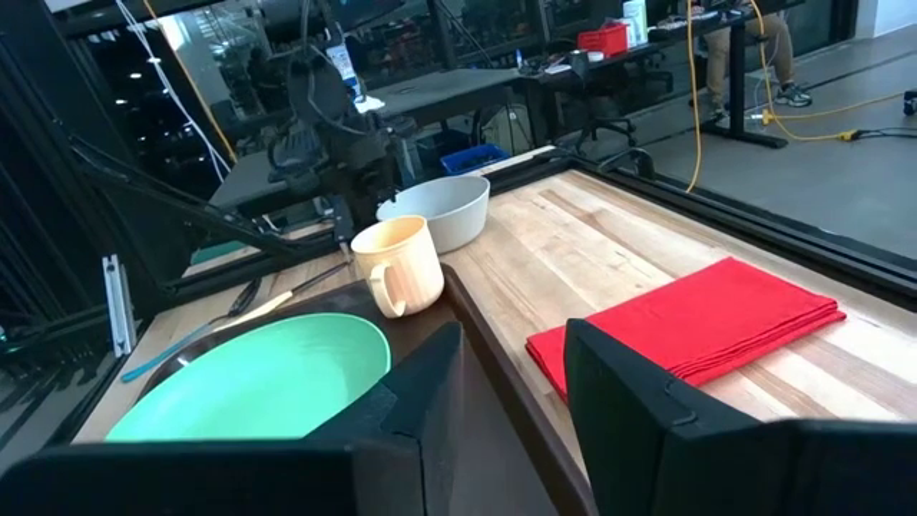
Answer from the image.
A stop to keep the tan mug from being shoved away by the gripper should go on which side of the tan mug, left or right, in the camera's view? left
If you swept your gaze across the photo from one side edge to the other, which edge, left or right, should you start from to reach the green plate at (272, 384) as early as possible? left
